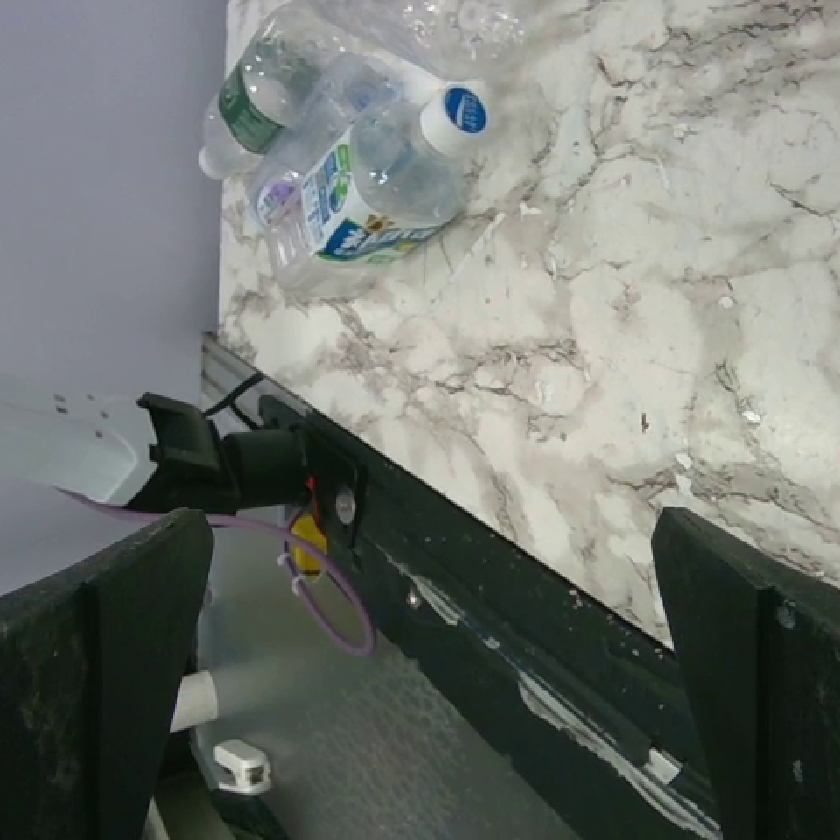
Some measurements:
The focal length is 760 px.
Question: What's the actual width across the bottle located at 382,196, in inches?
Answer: I'd say 2.8 inches.

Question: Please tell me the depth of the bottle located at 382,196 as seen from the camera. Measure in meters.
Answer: It's 0.402 meters away.

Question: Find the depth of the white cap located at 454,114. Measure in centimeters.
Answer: Roughly 36.7 centimeters from the viewpoint.

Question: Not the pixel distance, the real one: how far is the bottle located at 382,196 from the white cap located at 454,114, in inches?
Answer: Roughly 2.3 inches in a straight line.

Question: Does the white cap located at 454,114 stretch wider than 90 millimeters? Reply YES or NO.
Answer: NO

